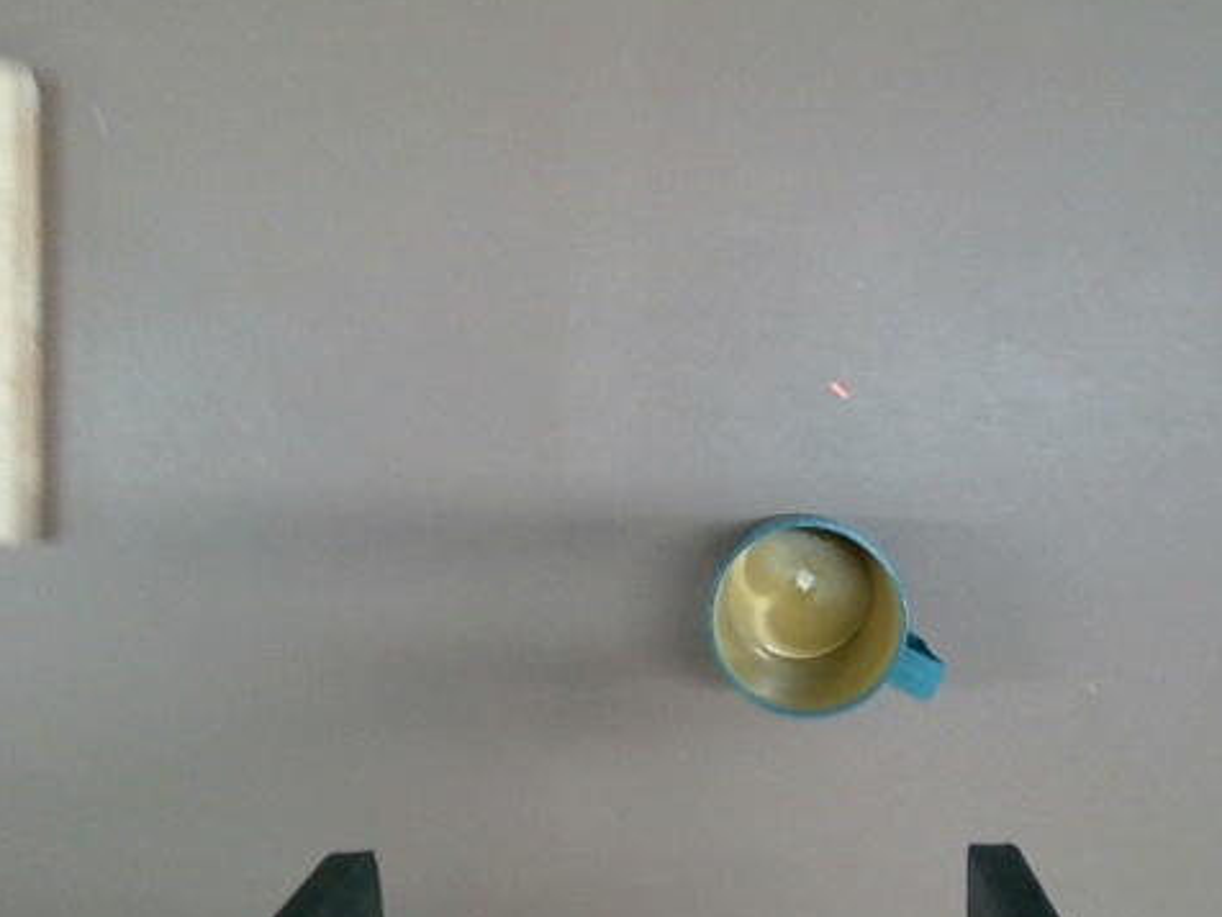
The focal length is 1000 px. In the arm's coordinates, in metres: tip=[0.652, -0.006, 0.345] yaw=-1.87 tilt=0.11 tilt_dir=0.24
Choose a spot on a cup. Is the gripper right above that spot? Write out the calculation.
Cup: pixel (804, 617)
Where the gripper would land: (749, 608)
Offset right in the image ~ 0.027 m
Offset up in the image ~ -0.005 m
Image right, in the arm's axes = (cos(yaw), sin(yaw)) = (cos(-1.87), sin(-1.87)) = (-0.295, -0.956)
Image up, in the arm's axes = (-sin(yaw), cos(yaw)) = (0.956, -0.295)
Move = offset right * image right + offset up * image up = 0.027 * (-0.295, -0.956) + (-0.005) * (0.956, -0.295) = (-0.013, -0.024) m
Target = tip + move = (0.652, -0.006) + (-0.013, -0.024) = (0.639, -0.030) m
Distance to move = sqrt((-0.013)**2 + (-0.024)**2) = 0.027 m
Lined up (within 0.02 m)? 0.027 >= 0.02, so no
